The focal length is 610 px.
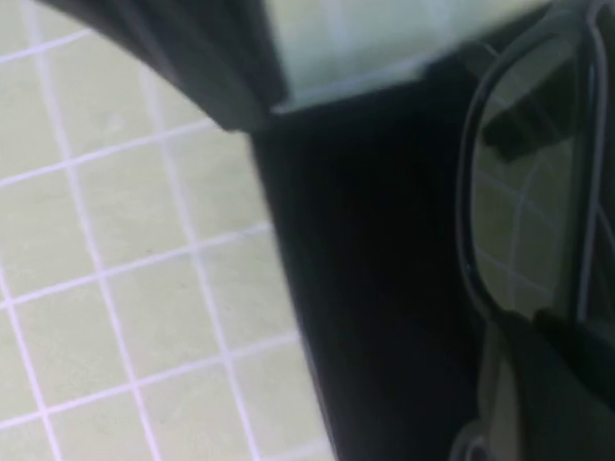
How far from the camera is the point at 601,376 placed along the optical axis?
9.4 centimetres

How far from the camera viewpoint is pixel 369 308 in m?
0.250

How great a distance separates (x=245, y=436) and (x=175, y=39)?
0.544 feet

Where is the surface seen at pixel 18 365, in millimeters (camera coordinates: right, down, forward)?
(-121, 57, 259)

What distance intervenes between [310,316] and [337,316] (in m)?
0.011

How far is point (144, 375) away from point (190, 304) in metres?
0.036

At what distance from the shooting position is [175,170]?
25.5 centimetres

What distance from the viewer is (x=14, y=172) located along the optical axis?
25.6 cm

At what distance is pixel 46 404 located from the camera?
259mm

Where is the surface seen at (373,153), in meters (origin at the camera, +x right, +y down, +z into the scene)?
(0.027, -0.031, 0.249)

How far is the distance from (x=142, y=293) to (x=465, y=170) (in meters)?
0.140

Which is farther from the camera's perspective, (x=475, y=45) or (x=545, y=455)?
(x=475, y=45)

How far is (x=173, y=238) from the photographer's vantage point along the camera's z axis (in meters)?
0.256

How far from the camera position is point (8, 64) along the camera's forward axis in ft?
0.836

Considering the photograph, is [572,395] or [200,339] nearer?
[572,395]

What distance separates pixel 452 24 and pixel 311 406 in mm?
166

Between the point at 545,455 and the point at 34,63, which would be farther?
the point at 34,63

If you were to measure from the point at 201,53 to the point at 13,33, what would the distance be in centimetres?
13.0

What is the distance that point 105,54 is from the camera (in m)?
0.254

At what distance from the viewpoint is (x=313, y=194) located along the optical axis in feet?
0.826

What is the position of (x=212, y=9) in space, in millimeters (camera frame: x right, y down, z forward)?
(-25, -57, 162)
